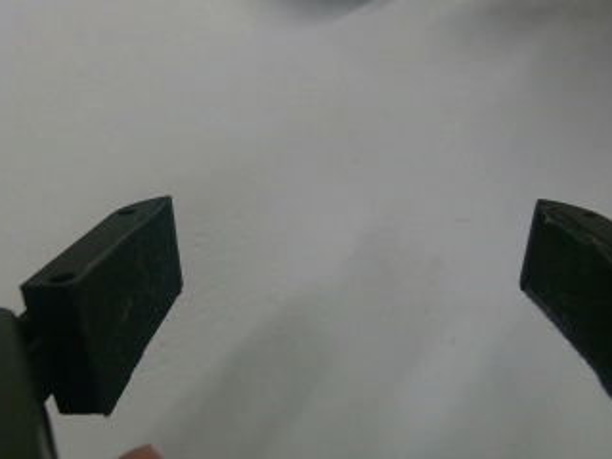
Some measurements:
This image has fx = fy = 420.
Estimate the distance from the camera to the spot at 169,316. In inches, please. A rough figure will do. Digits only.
6

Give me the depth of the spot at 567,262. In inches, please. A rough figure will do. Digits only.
3

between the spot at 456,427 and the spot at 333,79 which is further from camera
spot at 333,79

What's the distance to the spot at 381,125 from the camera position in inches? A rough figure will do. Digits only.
8

